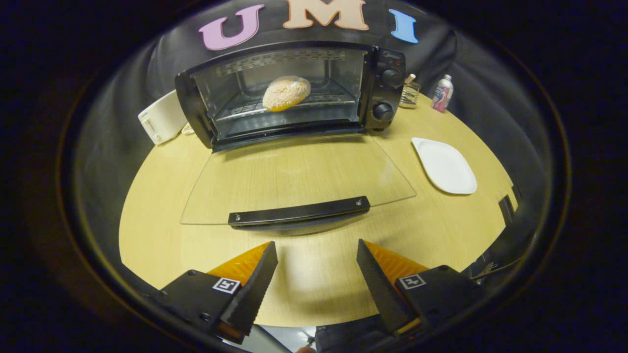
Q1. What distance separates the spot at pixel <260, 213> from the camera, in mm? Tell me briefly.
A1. Estimated at 151 mm.

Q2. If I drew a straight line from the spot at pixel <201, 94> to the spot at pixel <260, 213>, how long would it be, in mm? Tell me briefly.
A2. They're about 209 mm apart.

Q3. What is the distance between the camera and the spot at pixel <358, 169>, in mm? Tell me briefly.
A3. Roughly 232 mm.

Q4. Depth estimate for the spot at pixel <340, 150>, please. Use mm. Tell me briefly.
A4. Close to 256 mm.

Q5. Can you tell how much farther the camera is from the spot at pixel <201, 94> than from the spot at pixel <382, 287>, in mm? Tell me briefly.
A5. Estimated 77 mm.

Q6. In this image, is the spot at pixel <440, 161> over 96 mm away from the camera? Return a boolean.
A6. true

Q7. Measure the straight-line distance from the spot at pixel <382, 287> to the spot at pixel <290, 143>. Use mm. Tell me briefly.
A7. Roughly 262 mm in a straight line.

